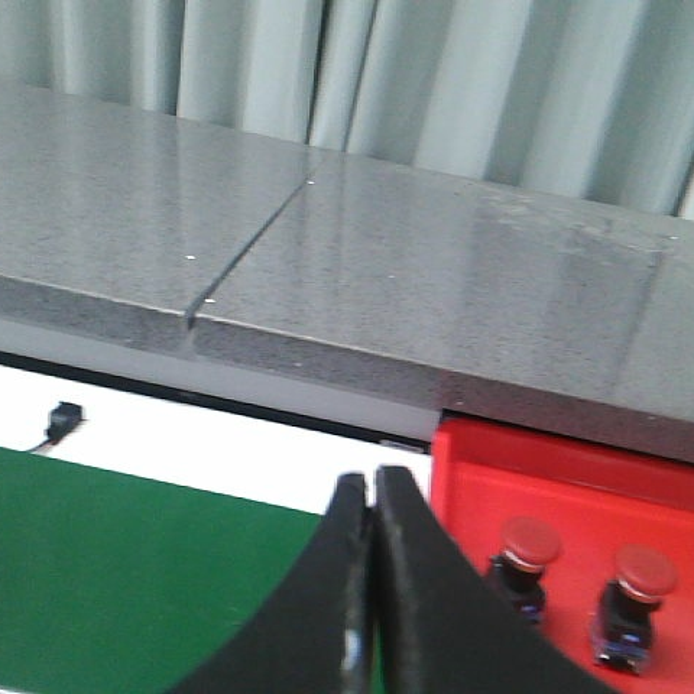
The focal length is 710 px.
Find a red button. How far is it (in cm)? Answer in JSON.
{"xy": [528, 538], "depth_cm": 43.3}
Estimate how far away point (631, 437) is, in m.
0.568
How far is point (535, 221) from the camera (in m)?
0.969
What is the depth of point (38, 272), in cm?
60.8
